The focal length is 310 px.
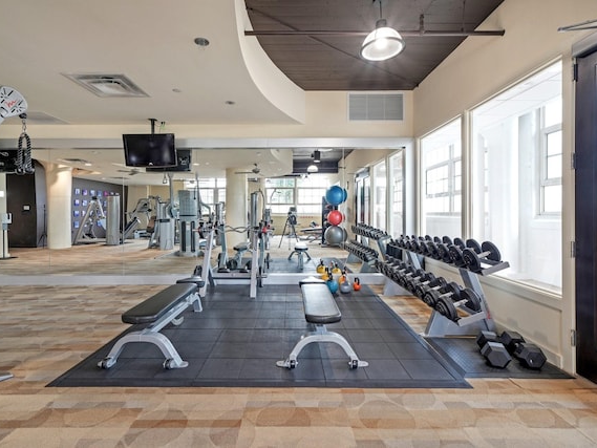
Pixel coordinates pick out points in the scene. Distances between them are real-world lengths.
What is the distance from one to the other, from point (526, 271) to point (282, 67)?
4.00 m

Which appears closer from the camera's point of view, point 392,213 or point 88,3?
point 88,3

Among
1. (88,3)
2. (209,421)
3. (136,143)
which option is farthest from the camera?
(136,143)

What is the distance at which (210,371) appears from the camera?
7.44ft

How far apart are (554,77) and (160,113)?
4.55 meters

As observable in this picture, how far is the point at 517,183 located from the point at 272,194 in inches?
148

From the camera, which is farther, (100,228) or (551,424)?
(100,228)

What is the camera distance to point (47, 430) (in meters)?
1.64

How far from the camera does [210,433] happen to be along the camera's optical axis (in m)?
1.64

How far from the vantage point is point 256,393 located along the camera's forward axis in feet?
6.61

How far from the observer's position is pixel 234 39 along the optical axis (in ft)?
8.74

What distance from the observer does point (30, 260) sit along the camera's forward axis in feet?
19.1

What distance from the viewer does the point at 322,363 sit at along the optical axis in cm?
242

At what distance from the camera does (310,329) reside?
3099 mm

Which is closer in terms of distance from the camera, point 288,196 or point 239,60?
point 239,60

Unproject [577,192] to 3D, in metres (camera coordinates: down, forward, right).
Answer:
(-0.22, 2.24, 1.93)

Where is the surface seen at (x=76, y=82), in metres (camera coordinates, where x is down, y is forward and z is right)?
(-1.56, 3.39, -2.46)

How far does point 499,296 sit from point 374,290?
1.87m

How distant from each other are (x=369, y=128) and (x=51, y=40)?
4.04 meters

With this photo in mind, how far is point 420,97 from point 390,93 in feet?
1.53

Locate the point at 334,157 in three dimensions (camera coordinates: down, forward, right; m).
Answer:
(-1.15, 5.50, 0.61)

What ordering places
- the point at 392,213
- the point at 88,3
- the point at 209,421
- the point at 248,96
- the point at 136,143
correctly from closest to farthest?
the point at 209,421 → the point at 88,3 → the point at 248,96 → the point at 136,143 → the point at 392,213

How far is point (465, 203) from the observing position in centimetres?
363
